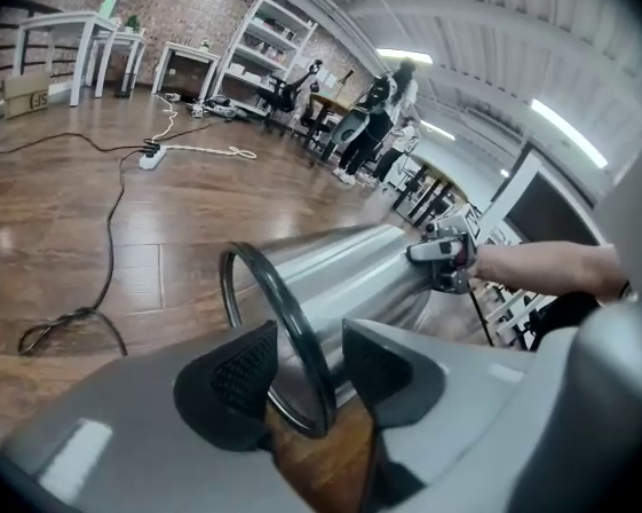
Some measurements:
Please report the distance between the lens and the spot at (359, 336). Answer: 0.3 ft
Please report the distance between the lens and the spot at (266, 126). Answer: 7.0 ft
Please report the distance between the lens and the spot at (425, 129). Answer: 11.7 ft
